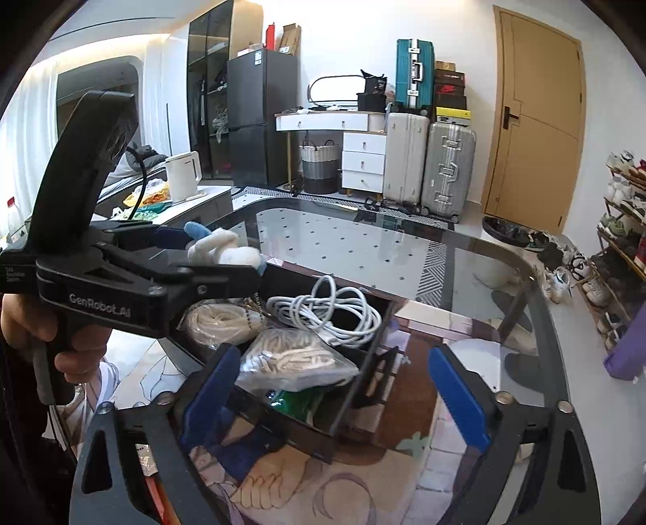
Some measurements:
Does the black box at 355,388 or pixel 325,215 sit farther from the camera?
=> pixel 325,215
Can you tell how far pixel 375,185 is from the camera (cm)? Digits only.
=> 185
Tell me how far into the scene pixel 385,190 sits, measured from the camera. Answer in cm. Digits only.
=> 183
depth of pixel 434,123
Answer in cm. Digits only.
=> 140
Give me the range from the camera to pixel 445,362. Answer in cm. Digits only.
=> 9
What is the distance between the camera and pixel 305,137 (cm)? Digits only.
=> 214
